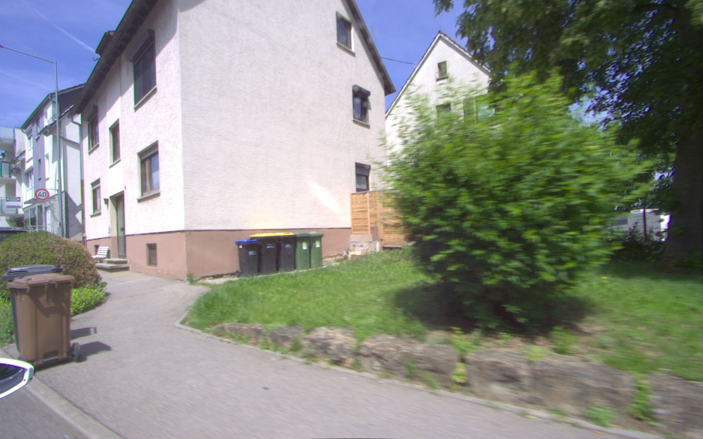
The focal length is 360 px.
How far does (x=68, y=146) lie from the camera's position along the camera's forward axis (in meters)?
19.5

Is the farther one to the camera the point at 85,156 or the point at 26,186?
the point at 26,186

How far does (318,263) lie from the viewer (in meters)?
11.0

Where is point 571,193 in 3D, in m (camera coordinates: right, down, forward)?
(2.07, -0.30, 3.38)

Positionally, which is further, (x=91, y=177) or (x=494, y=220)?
(x=91, y=177)

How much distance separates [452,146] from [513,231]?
0.98 metres

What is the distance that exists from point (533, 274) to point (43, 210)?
30.2 meters

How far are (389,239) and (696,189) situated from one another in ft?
25.3

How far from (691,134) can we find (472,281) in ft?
23.7

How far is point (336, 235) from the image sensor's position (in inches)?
501

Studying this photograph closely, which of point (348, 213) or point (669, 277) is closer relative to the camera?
point (669, 277)

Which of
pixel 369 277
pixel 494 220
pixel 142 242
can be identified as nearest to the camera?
pixel 494 220

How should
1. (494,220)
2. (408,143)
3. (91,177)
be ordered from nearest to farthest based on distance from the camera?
(494,220) < (408,143) < (91,177)

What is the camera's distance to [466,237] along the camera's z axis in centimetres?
356

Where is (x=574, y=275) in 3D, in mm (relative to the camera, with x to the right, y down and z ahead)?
(2071, 439, 3343)

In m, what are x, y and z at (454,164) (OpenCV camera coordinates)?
(1.04, -0.61, 3.64)

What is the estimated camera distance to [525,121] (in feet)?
12.3

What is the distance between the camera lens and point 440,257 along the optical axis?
11.9 ft

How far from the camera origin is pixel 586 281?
3.03m

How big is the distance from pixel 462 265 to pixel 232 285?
5.29 m

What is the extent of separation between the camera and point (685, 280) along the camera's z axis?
6334mm

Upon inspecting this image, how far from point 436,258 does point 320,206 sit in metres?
8.60

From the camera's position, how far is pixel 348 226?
13.2m
